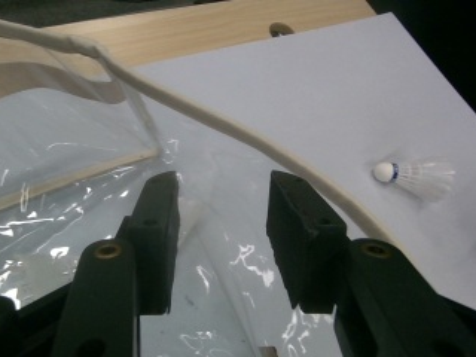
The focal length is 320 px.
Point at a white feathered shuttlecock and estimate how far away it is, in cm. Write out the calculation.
Location: (424, 176)
Edge pixels: (414, 161), (414, 194)
Size in the image = 194 − 161 = 33 px
Real size ≈ 4.2 cm
Depth = focal length × real size / size in the image = 320 × 4.2 / 33 = 40.7 cm
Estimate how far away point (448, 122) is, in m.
0.515
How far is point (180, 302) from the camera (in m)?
0.302
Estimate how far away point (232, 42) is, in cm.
48.2
